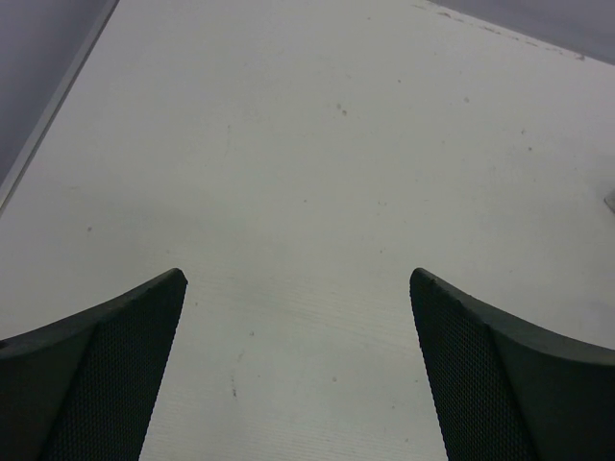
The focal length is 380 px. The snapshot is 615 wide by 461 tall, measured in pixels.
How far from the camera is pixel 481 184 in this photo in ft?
1.543

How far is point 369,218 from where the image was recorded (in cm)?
42.7

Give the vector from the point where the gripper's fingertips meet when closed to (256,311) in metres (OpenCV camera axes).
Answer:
(-0.049, 0.054, 0.226)

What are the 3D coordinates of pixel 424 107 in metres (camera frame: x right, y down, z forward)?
(0.145, -0.166, 0.490)

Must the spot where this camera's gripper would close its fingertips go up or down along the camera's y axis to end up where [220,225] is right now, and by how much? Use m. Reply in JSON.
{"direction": "up", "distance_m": 0.033}

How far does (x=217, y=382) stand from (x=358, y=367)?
0.454ft

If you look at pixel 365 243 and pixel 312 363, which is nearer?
pixel 312 363

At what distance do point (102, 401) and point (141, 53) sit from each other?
1.502ft

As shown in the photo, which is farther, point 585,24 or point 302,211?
point 585,24

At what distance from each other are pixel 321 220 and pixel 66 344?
345mm

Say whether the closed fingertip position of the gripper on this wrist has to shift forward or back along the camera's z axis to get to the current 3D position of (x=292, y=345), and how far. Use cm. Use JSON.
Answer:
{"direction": "forward", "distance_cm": 22.3}

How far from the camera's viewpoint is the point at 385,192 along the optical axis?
441 millimetres

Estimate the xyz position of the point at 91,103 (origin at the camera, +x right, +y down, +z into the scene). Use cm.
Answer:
(-24.5, -14.4, 40.8)

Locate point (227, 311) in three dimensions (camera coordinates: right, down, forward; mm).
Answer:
(-85, 77, 369)

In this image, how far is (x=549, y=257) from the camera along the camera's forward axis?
1.499ft

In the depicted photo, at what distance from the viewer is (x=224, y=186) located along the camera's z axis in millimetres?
407

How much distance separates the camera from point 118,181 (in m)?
0.387

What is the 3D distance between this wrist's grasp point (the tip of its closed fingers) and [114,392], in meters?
0.070

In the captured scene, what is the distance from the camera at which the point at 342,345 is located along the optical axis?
1.246 ft

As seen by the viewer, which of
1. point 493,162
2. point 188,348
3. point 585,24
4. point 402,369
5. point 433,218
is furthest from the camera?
point 585,24

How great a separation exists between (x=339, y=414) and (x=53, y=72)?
48.6 cm

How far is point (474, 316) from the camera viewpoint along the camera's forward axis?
0.319ft

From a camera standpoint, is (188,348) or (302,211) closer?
(188,348)

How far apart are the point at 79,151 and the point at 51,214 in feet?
0.240

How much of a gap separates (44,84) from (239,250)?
29.4 centimetres

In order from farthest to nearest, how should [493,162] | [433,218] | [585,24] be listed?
[585,24], [493,162], [433,218]

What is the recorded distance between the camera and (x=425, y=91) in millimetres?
498
